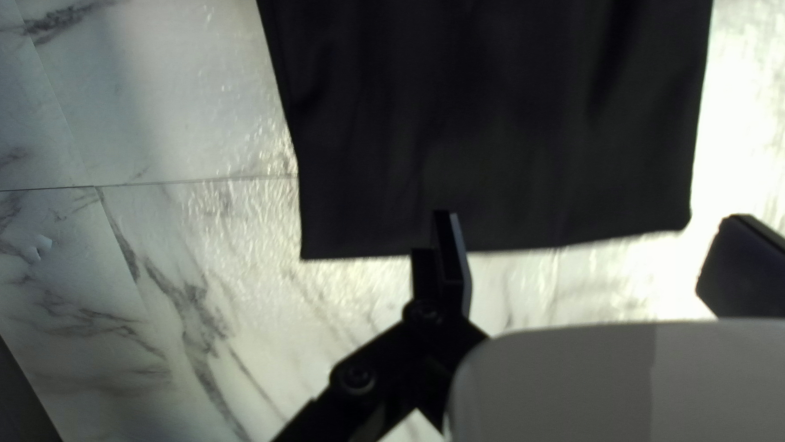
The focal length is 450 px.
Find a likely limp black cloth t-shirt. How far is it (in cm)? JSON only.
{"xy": [500, 111], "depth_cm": 23.8}
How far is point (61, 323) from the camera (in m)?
0.374
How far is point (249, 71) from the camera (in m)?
0.255
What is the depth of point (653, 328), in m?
0.082
